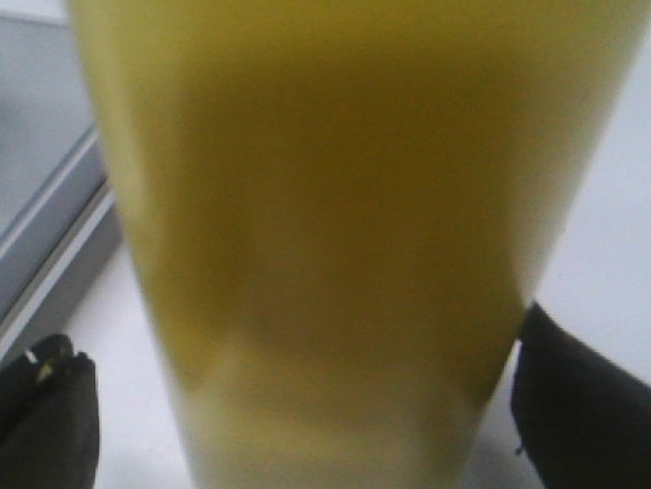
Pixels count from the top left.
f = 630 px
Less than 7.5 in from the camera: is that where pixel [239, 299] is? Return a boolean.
True
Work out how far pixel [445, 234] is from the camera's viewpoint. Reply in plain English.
Approximately 3.0 in.
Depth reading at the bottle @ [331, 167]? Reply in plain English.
It's 2.5 in away.
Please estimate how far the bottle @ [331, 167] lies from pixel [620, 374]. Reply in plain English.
That's roughly 2.3 in.
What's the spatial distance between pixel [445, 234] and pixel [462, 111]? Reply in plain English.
About 0.6 in, straight-line.
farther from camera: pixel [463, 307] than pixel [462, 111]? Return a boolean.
True
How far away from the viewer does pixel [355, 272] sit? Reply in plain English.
Maybe 2.9 in.
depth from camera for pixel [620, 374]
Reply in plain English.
That's 3.8 in.
